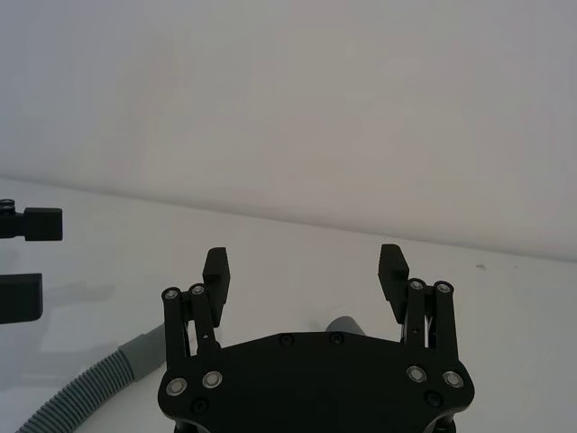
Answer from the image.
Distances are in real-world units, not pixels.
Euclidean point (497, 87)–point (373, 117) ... 106 millimetres
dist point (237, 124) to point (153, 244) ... 155 millimetres
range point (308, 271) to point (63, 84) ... 338 millimetres
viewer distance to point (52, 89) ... 395 millimetres
